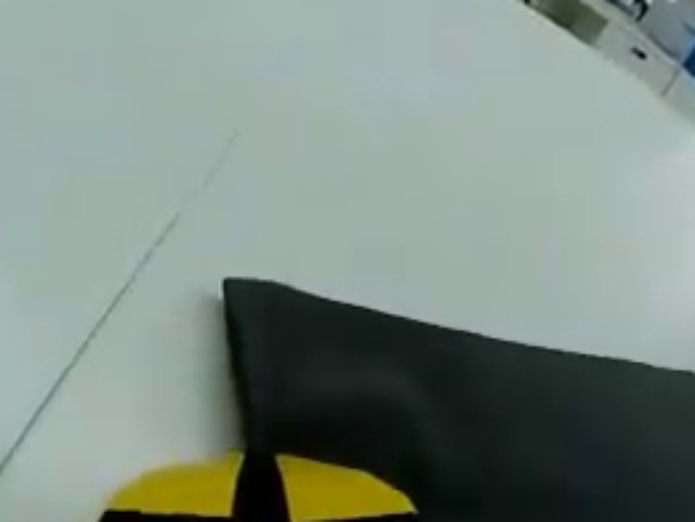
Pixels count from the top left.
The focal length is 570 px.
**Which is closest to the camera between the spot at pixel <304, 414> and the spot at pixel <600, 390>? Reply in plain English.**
The nearer one is the spot at pixel <304, 414>.

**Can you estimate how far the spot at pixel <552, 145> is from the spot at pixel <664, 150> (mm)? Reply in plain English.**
Looks like 307 millimeters.

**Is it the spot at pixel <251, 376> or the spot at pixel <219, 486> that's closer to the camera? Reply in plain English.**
The spot at pixel <219, 486> is the nearer one.

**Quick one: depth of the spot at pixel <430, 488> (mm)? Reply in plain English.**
143 millimeters.

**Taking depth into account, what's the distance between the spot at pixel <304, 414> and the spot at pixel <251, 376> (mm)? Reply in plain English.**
Estimated: 17 millimeters.

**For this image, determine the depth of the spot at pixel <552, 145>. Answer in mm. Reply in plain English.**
About 388 millimeters from the camera.

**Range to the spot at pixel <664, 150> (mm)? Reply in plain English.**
The camera is 586 millimeters from the spot at pixel <664, 150>.

